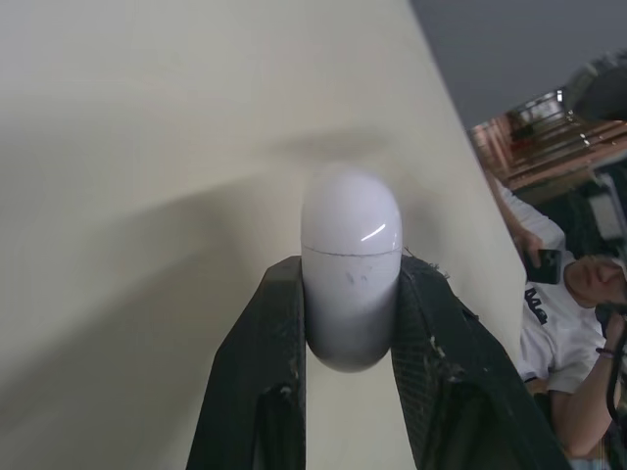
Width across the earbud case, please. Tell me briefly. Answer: Somewhere near 2.0 centimetres.
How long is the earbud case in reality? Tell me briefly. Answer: Roughly 4.3 centimetres at its longest.
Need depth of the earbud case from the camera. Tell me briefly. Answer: Looks like 7.4 centimetres.
